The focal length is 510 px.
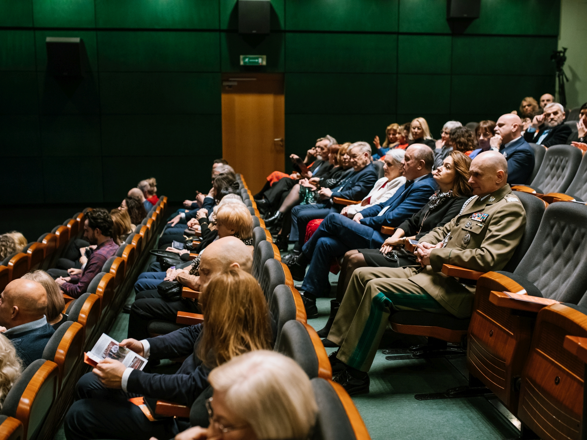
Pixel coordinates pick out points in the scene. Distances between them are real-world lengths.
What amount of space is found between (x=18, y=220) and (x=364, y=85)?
594 centimetres

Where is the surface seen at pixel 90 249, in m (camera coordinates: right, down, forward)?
(-1.56, 0.23, 3.92)

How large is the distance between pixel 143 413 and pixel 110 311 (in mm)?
1592

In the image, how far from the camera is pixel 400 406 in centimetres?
224

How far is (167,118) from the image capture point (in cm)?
818

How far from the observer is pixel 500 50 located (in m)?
8.31

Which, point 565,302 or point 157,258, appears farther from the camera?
point 157,258

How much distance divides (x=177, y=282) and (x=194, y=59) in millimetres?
6247

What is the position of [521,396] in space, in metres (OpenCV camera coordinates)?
(0.81, 0.63, 1.79)

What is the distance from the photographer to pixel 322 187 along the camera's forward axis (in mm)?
4916

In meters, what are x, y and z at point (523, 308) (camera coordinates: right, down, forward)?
(0.81, 0.31, 1.78)

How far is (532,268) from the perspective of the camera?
2.23 meters

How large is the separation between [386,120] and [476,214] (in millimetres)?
6185

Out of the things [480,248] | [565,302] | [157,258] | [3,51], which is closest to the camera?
[565,302]

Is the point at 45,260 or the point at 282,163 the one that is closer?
the point at 45,260

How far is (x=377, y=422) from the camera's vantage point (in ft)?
6.95

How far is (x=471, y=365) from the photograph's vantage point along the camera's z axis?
219 centimetres

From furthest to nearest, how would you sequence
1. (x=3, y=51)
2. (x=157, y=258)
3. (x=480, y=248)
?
(x=3, y=51), (x=157, y=258), (x=480, y=248)

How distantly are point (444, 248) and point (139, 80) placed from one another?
6.84 meters

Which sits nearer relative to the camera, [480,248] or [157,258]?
[480,248]

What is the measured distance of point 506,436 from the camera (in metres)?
1.98

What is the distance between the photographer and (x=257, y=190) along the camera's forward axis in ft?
28.6

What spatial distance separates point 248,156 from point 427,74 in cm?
325
